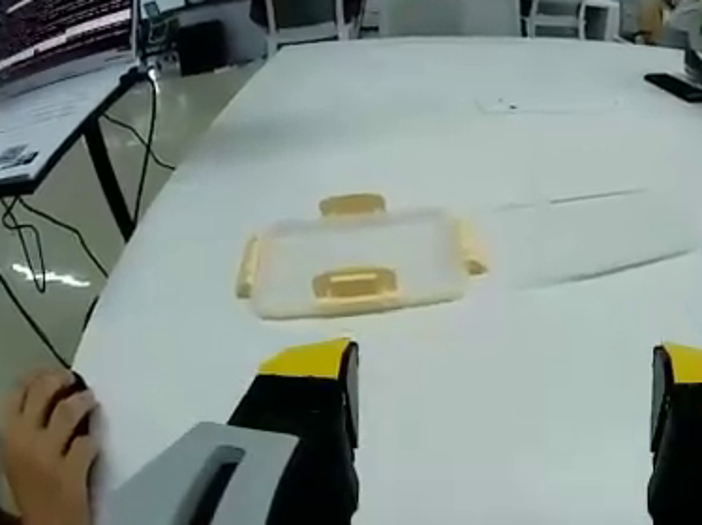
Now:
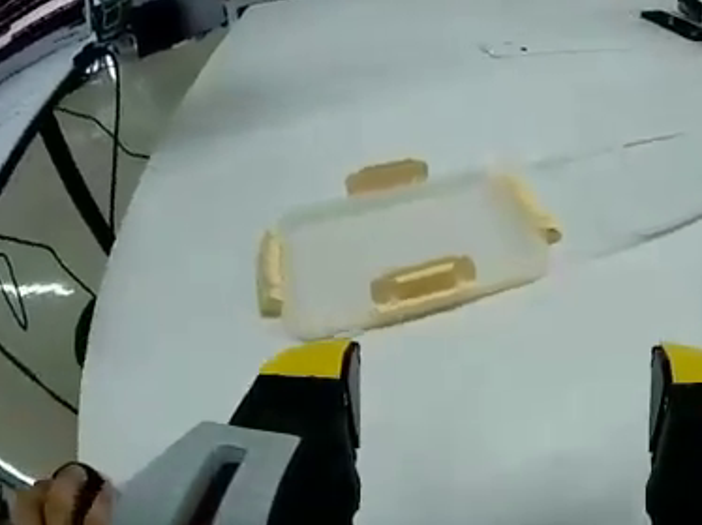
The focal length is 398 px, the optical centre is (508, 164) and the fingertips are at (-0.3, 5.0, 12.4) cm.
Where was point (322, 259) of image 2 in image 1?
[290, 261]
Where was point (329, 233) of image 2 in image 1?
[301, 243]
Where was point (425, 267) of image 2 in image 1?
[354, 273]
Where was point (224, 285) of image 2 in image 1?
[214, 271]
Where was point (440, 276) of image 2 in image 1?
[365, 282]
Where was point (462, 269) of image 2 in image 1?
[385, 280]
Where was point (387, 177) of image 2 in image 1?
[352, 205]
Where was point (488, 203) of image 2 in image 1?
[435, 235]
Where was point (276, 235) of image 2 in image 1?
[260, 239]
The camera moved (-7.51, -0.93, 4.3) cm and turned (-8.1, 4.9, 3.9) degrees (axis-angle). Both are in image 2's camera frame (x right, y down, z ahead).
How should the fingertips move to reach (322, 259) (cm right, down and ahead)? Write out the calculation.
Match in image 1: (290, 261)
Lens distortion: too large to triangulate
Estimated depth ~ 24.1 cm
Right of the camera ~ -12.5 cm
Down from the camera ~ 6.4 cm
From the fingertips = (right, down, depth) - fingertips = (-12.5, 6.4, 24.1) - (-0.3, 5.0, 12.4) = (-12.2, 1.4, 11.7) cm
Between the fingers? no
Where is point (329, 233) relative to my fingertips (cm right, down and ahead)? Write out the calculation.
Match in image 1: (301, 243)
Lens distortion: too large to triangulate
Estimated depth ~ 26.1 cm
Right of the camera ~ -12.8 cm
Down from the camera ~ 4.9 cm
From the fingertips = (right, down, depth) - fingertips = (-12.8, 4.9, 26.1) - (-0.3, 5.0, 12.4) = (-12.5, -0.1, 13.7) cm
Between the fingers? no
